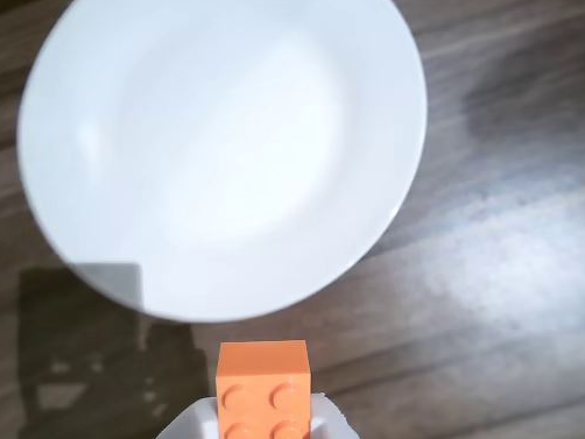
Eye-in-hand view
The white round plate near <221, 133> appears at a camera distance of 20.9 cm.
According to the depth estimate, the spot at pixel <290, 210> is 18.8 cm from the camera.
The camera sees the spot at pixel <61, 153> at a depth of 19.6 cm.
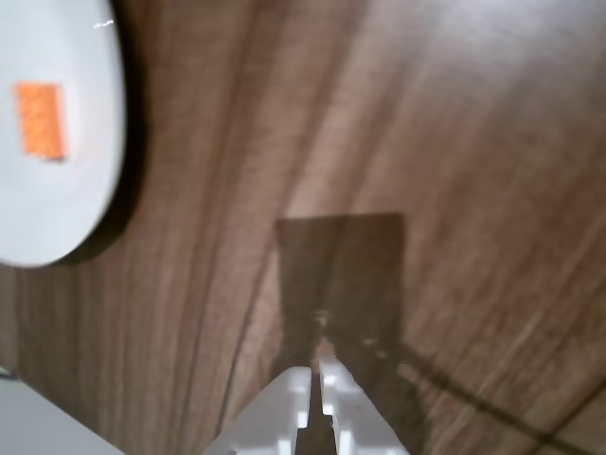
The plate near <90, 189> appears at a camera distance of 16.4 cm.
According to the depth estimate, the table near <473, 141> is 11.7 cm from the camera.
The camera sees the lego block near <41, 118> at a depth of 16.5 cm.
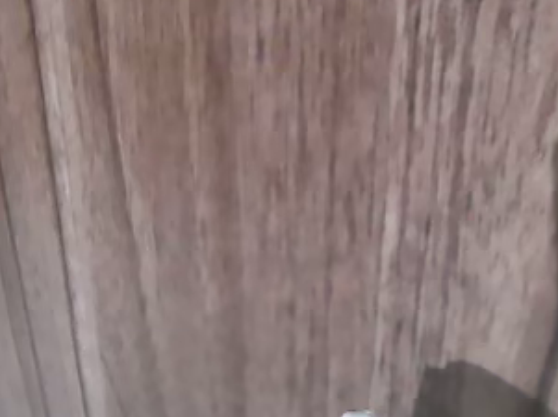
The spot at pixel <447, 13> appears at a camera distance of 11.1 cm.
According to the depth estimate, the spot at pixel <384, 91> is 12.2 cm from the camera.
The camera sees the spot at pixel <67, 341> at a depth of 22.2 cm.
